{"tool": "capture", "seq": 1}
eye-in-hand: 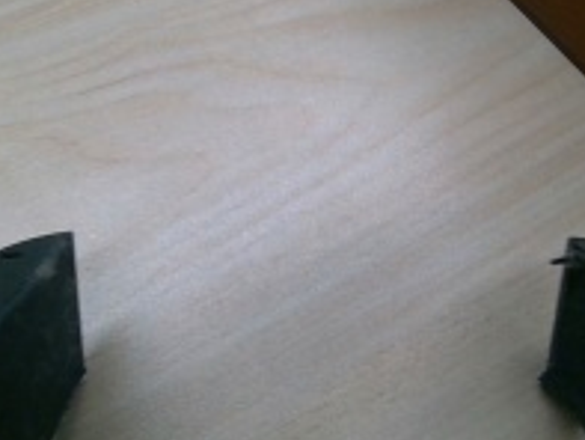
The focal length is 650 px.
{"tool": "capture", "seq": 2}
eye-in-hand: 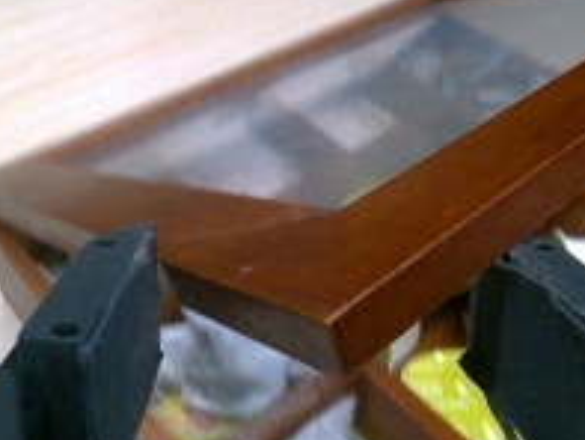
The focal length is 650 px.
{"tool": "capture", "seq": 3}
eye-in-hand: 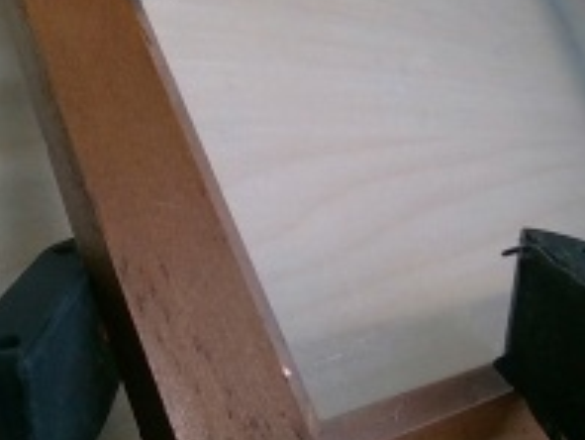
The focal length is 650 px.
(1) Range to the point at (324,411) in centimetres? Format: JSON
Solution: {"estimate_cm": 13.2}
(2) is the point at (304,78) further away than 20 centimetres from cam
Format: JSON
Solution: {"estimate": false}
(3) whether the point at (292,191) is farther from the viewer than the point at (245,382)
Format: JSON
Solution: {"estimate": true}
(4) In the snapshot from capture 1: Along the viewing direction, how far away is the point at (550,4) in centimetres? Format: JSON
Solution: {"estimate_cm": 13.6}
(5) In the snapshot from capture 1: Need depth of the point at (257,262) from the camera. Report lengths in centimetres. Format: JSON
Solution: {"estimate_cm": 11.1}
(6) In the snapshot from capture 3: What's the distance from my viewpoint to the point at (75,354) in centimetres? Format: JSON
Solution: {"estimate_cm": 7.2}
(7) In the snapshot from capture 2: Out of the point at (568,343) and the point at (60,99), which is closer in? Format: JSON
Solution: {"estimate": "point at (568,343)"}
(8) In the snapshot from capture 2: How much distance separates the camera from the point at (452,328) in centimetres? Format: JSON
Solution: {"estimate_cm": 25.7}
